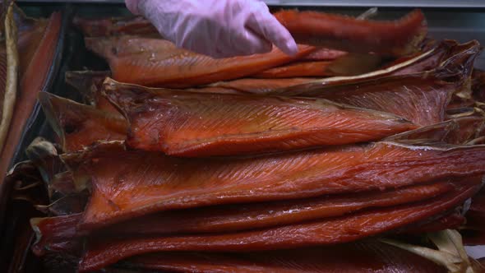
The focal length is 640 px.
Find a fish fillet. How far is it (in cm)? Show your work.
Pixel: (232, 215)
Edge pixels: (38, 238), (452, 188)
Apparent span = sqrt((452 - 38)^2 + (238 - 188)^2) = 417 px
True span: about 46.0 cm
Depth = focal length * true span / apparent span = 640 * 46.0 / 417 = 70.6 cm
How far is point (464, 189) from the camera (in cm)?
70.7
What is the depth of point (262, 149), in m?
0.717
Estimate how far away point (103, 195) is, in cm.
72.0
